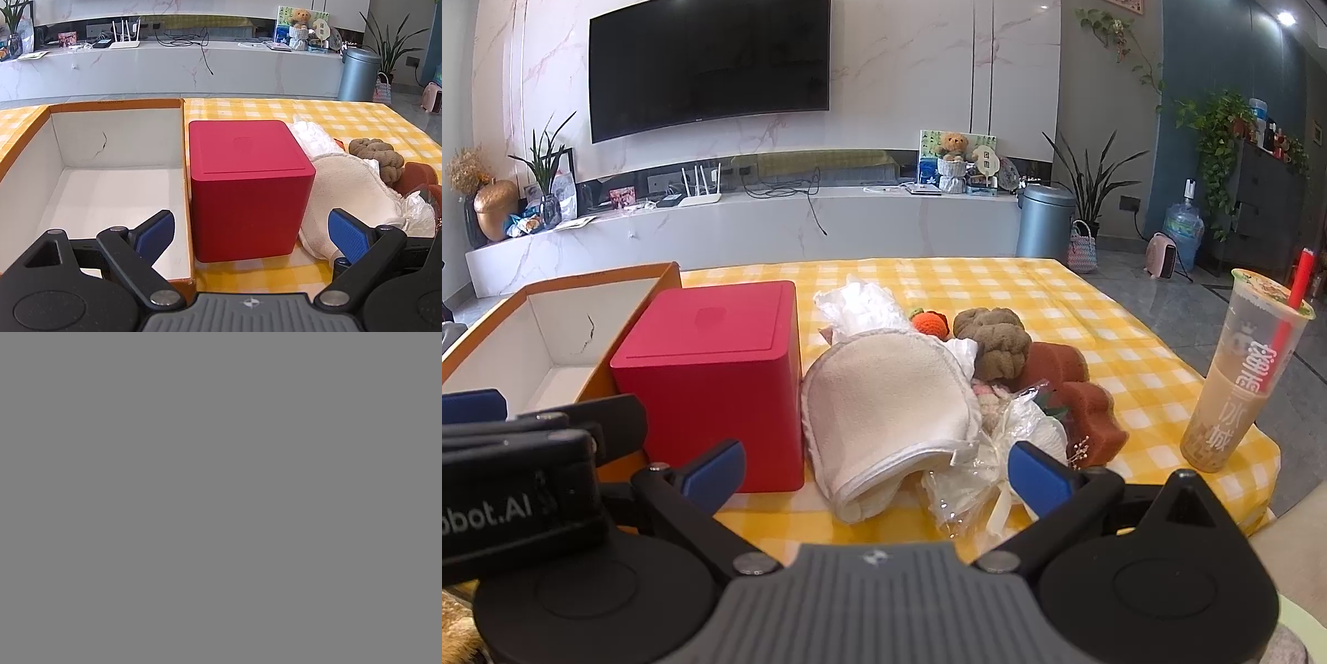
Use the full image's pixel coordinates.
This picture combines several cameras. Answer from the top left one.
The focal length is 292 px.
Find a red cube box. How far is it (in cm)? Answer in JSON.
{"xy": [250, 189], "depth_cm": 24.7}
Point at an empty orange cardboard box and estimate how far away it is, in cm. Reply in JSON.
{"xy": [68, 181], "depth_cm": 36.2}
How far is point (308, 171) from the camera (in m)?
0.260
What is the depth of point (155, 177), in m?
0.394
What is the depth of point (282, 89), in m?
1.844
